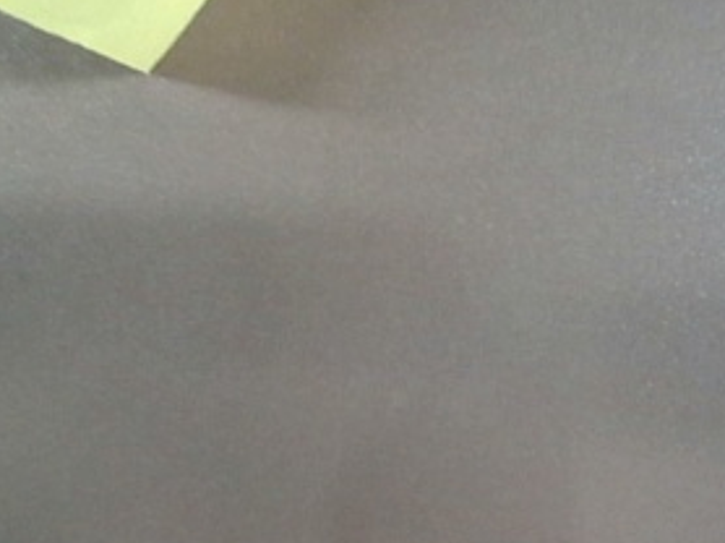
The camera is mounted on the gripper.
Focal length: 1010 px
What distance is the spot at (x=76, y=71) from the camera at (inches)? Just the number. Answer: 7.7
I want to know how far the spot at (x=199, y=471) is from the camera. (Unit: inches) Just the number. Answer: 7.7
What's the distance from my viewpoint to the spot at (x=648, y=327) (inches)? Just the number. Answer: 7.3
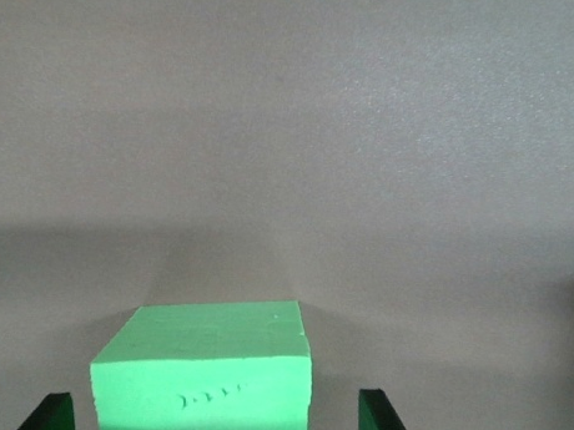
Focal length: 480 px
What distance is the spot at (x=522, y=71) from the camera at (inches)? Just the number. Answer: 7.4
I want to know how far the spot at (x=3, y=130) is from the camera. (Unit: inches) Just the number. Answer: 7.0
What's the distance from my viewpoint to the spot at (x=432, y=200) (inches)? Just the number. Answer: 7.5
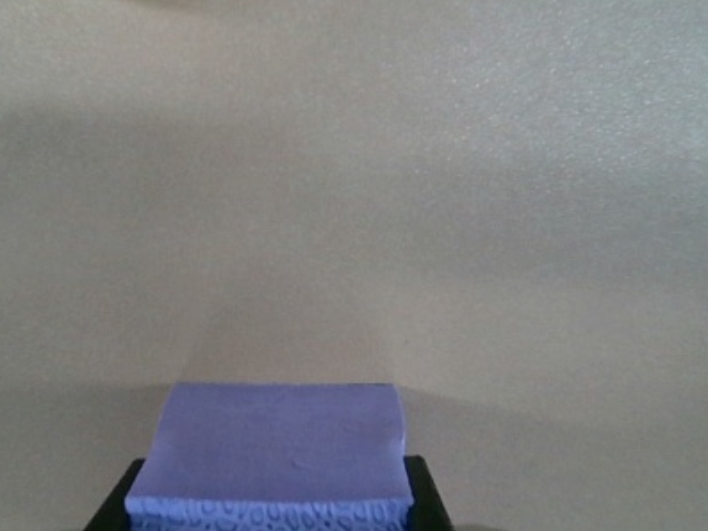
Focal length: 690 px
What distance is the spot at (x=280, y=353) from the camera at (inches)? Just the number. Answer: 7.3
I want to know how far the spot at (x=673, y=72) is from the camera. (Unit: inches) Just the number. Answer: 7.0
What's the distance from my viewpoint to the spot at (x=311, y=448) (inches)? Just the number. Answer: 6.0
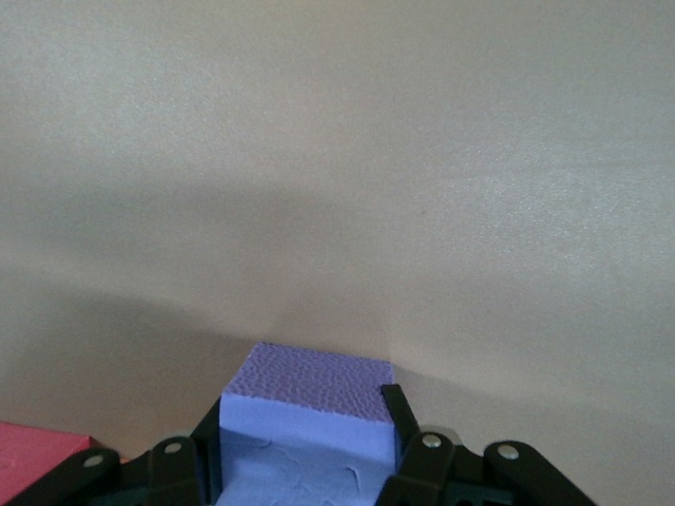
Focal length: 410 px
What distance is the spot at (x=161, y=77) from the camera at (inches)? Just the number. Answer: 6.8
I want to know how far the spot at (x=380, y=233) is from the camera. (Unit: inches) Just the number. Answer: 6.9
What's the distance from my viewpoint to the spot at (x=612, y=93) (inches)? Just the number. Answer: 6.5
